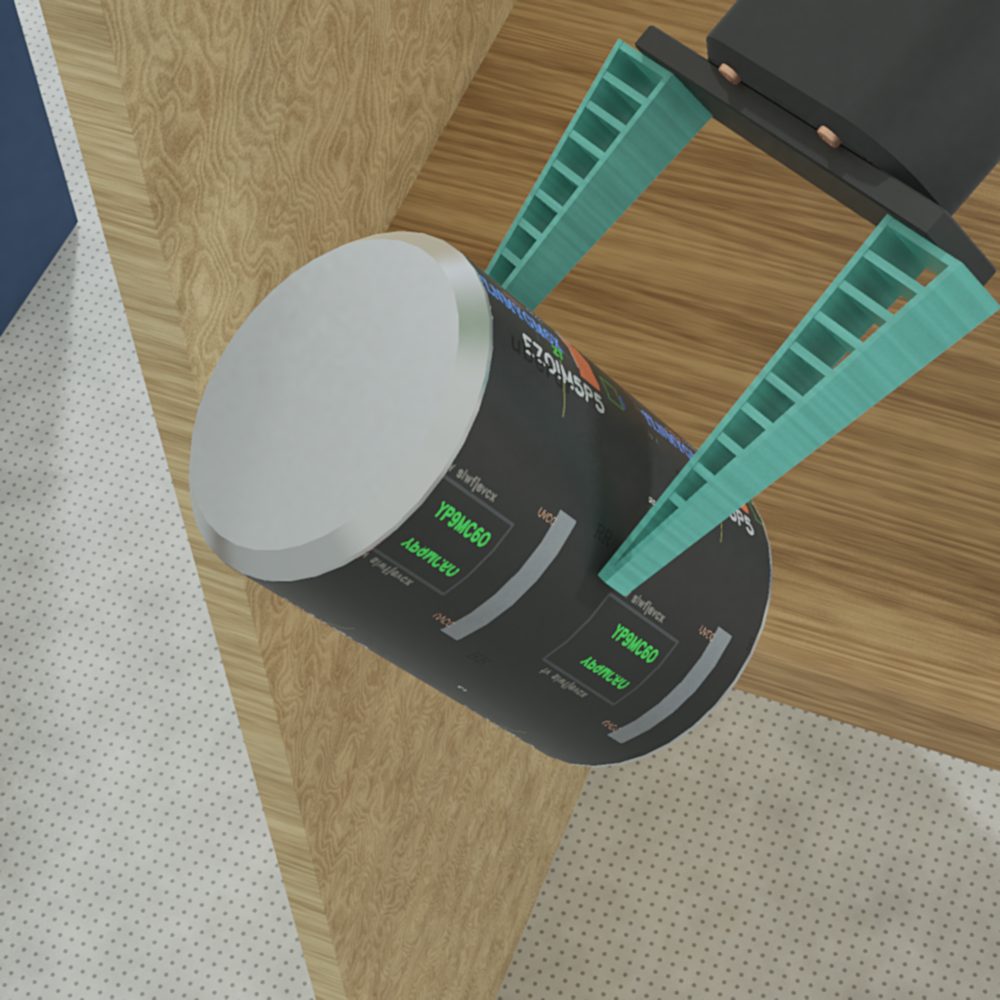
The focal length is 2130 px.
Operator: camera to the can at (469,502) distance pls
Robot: The can at (469,502) has a depth from the camera of 384 mm.
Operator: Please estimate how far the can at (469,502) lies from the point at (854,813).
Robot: The can at (469,502) and the point at (854,813) are 1284 mm apart.
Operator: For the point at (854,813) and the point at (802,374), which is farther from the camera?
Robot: Between the point at (854,813) and the point at (802,374), the greater distance from the camera belongs to the point at (854,813).
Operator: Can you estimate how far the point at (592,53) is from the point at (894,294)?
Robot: Measured in 3D, the distance from the point at (894,294) to the point at (592,53) is 511 mm.
